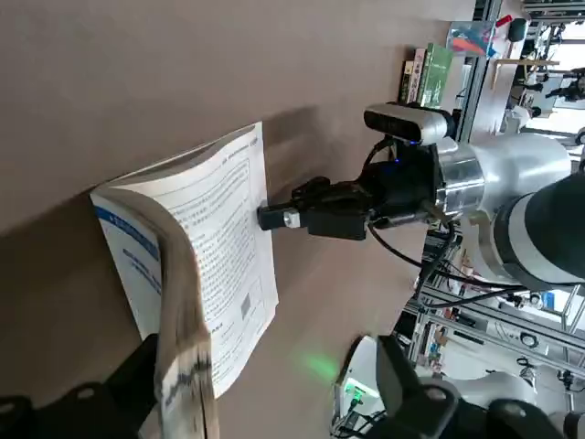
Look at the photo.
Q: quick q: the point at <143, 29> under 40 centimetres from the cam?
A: Yes.
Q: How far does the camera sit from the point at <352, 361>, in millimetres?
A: I'd say 855 millimetres.
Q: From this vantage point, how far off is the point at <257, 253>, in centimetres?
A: About 37.9 centimetres.
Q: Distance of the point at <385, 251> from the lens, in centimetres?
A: Close to 90.3 centimetres.
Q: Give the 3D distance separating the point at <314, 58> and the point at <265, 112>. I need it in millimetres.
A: Roughly 105 millimetres.
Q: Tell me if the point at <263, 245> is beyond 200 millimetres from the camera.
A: Yes.
